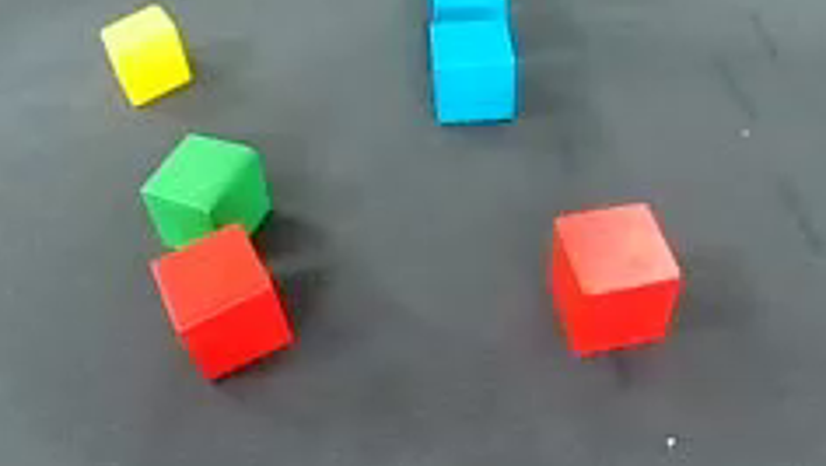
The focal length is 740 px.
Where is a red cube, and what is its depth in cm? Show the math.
Pixel: (617, 282)
Opposite edges: (601, 210), (629, 344)
Apparent size = √((629 - 601)² + (344 - 210)²) = 137 px
True size ≈ 4.0 cm
Distance = focal length · true size / apparent size = 740 · 4.0 / 137 = 21.6 cm
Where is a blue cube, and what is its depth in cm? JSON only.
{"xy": [470, 50], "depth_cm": 26.6}
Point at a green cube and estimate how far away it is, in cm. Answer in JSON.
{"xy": [204, 190], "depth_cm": 22.8}
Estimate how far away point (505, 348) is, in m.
0.224
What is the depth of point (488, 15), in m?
0.287
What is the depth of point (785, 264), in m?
0.238
